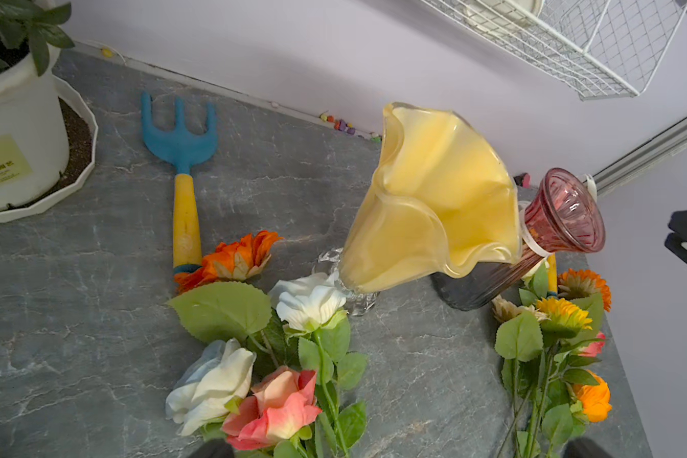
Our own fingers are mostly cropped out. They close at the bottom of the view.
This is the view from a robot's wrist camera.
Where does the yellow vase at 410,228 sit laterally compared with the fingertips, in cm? 1.3 cm to the right
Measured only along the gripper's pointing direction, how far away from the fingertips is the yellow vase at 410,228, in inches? About 6.7 in
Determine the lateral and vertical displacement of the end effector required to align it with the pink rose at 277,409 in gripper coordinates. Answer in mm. 98 mm to the left, 152 mm down
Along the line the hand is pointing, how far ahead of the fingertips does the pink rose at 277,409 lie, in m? About 0.148 m
